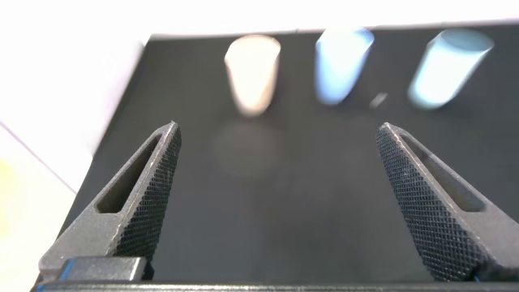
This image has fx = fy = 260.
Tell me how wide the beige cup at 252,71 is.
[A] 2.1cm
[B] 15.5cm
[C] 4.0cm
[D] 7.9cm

D

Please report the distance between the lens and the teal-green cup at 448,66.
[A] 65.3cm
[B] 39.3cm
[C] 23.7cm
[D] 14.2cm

B

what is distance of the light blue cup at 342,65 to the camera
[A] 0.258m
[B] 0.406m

B

